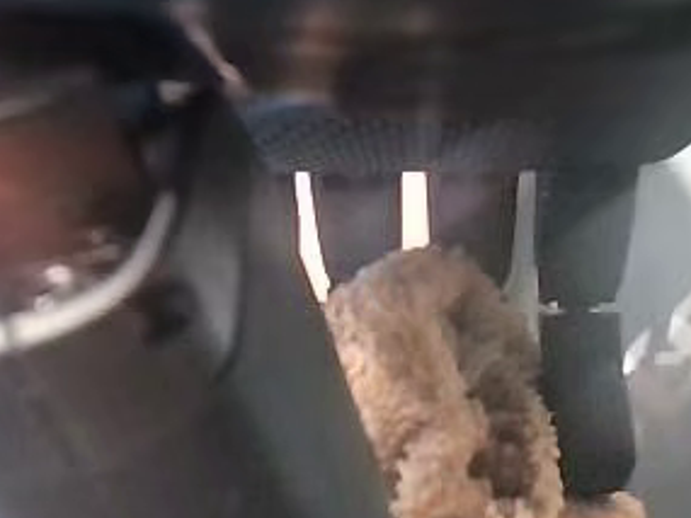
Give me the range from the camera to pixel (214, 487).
61 millimeters or so.
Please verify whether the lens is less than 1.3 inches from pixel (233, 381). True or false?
False
